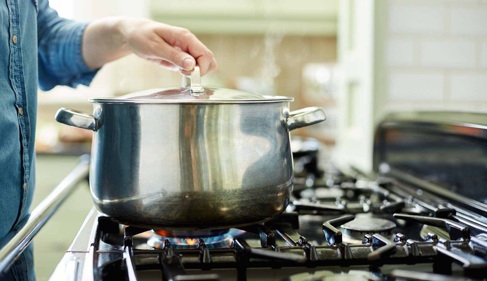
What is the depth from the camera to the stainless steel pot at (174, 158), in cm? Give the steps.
Opposite edges: (88, 185), (325, 113)
True size parallel to the image plane ≈ 26.3 cm
Apparent size = √((325 - 88)² + (185 - 113)²) = 248 px
Focal length ≈ 430 px
Depth = focal length · true size / apparent size = 430 · 26.3 / 248 = 45.6 cm
